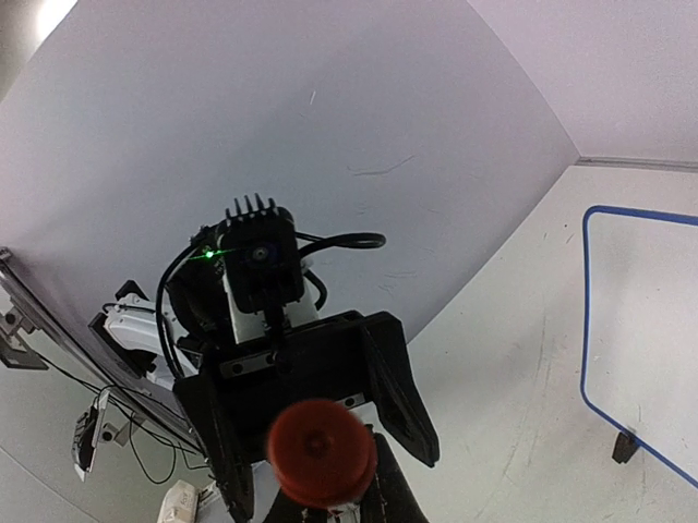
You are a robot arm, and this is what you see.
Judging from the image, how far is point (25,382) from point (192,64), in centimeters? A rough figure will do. 126
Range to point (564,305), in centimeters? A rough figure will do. 47
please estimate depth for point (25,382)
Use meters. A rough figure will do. 0.99
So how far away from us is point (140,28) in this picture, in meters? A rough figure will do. 0.52
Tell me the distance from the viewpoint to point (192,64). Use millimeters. 561
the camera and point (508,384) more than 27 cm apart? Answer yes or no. Yes.
